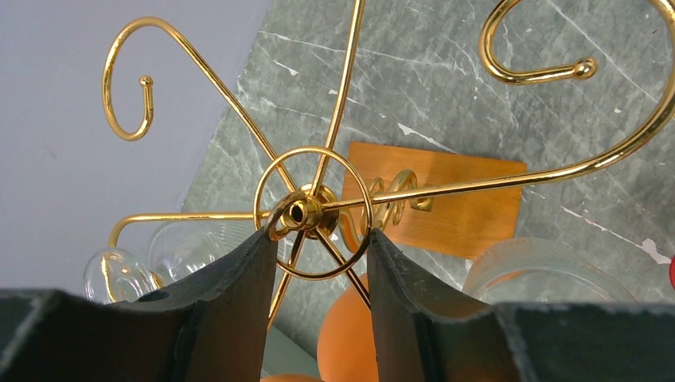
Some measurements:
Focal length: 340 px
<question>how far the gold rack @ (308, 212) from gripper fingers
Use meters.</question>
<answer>0.015 meters</answer>
